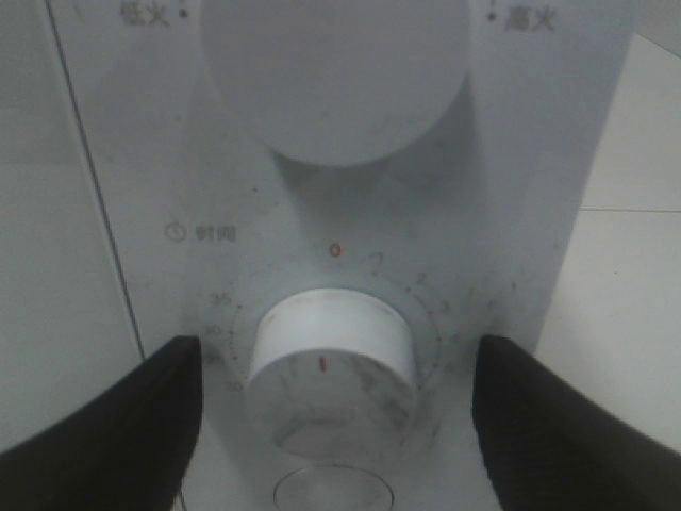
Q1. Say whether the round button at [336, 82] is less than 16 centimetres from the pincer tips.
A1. Yes

